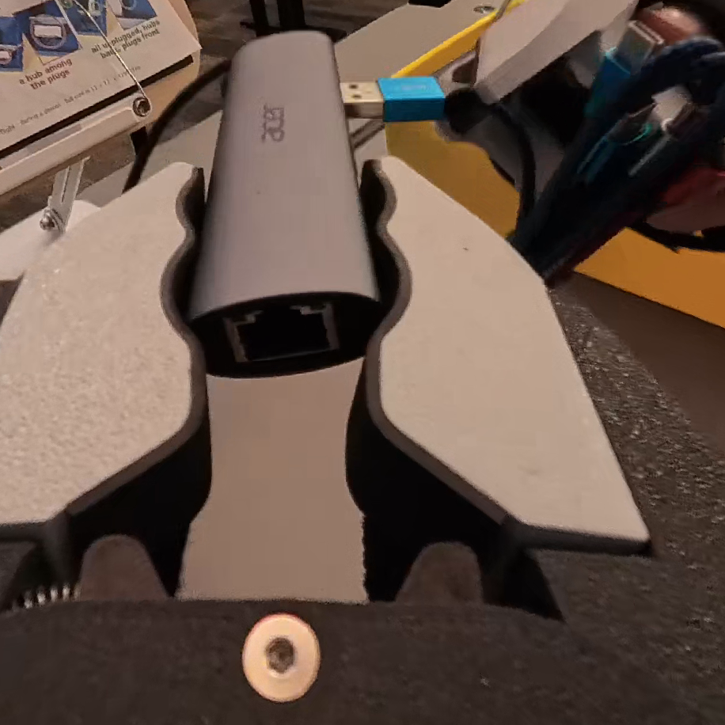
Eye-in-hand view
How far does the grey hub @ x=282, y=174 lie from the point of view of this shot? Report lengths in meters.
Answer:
0.106
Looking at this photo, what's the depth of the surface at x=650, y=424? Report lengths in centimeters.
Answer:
8.1
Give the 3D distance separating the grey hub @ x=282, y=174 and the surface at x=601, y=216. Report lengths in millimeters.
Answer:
71
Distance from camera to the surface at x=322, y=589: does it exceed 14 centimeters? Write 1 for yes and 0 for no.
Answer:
1
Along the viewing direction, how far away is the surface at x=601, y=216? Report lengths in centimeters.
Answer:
13.7
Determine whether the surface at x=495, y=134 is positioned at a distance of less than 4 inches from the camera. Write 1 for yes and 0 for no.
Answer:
0
